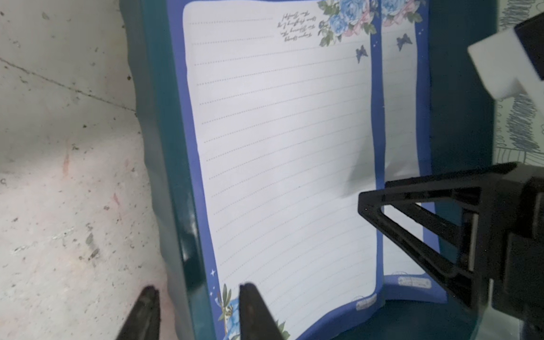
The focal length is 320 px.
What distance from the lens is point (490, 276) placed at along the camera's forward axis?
0.627 feet

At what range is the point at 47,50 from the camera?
0.116 meters

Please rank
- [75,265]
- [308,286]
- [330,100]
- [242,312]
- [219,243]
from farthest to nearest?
[308,286], [330,100], [219,243], [75,265], [242,312]

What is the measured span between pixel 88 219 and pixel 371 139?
0.202m

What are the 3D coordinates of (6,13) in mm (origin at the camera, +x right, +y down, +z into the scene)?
(-107, -59, 103)

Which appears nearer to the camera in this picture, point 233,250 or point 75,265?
point 75,265

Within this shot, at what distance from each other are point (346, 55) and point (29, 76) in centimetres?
19.0

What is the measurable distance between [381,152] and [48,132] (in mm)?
230

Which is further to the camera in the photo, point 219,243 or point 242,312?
point 219,243

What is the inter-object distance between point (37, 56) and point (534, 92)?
0.780ft

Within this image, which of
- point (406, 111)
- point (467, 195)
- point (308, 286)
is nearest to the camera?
point (467, 195)

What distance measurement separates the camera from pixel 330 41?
0.688 feet

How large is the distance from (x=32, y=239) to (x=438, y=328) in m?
0.281

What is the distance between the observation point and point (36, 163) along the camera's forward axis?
123 mm

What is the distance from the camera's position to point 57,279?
0.139 meters

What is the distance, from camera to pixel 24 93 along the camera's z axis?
0.373 ft

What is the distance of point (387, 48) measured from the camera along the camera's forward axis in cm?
24.7

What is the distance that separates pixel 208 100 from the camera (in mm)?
158

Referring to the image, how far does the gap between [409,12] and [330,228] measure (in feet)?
0.519

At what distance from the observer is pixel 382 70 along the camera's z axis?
249 mm

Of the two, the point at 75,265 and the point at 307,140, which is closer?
the point at 75,265

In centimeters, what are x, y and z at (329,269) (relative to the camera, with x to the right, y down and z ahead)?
(3.8, 6.5, 25.8)

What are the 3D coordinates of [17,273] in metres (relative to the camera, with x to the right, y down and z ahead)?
(-0.112, 0.044, 0.127)
